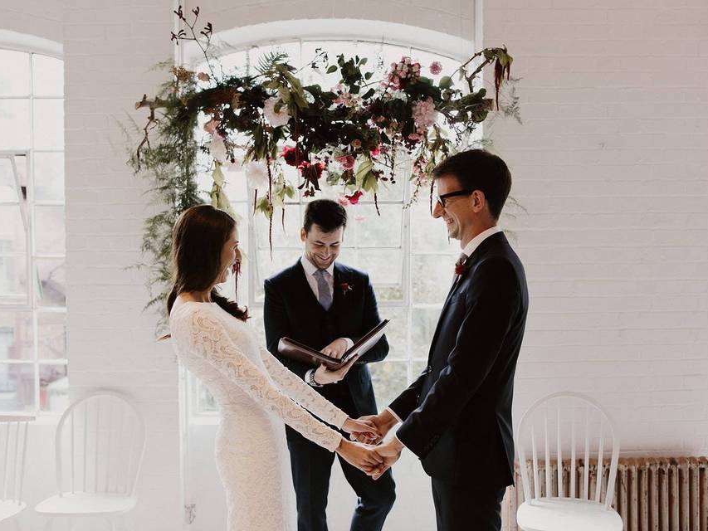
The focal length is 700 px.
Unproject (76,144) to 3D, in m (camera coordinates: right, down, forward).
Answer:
(-1.47, -0.64, 3.72)

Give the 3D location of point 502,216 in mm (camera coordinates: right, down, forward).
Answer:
(776, -258, 3640)

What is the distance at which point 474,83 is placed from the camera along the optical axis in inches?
145

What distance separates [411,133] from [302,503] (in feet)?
5.65

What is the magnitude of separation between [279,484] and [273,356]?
0.70 meters

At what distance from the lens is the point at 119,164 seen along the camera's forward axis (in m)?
3.71

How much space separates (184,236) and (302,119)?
0.93m

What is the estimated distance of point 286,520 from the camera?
93.4 inches

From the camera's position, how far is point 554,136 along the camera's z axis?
143 inches

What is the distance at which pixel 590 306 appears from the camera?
144 inches

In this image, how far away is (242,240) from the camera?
13.7 ft

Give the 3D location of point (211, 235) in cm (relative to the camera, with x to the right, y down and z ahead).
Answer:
(-48, -10, 236)

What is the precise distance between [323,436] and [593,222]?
6.58 ft

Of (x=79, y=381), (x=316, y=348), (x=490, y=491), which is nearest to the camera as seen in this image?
(x=490, y=491)

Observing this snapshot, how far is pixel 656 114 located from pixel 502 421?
2.13 meters

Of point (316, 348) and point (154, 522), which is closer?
point (316, 348)

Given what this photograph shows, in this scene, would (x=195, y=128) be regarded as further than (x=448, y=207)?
Yes

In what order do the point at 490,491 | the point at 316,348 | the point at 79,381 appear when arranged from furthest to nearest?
the point at 79,381 → the point at 316,348 → the point at 490,491

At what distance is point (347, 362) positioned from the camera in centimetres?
299

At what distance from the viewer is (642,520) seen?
3511 millimetres

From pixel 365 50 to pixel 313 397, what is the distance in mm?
2340

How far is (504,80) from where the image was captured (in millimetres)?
3554
